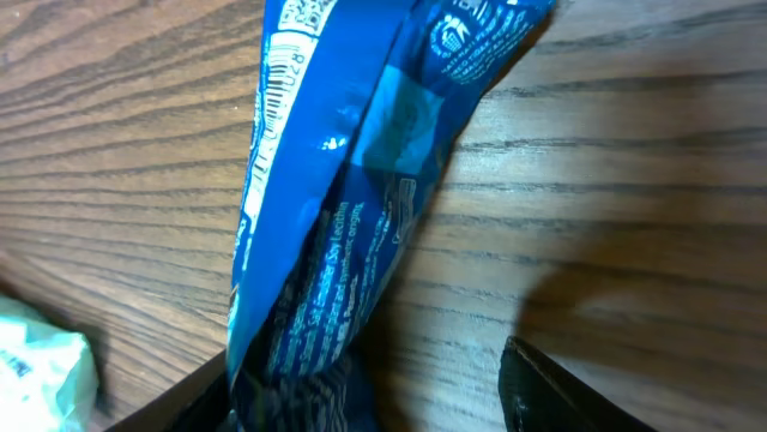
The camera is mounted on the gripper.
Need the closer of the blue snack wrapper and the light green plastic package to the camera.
the blue snack wrapper
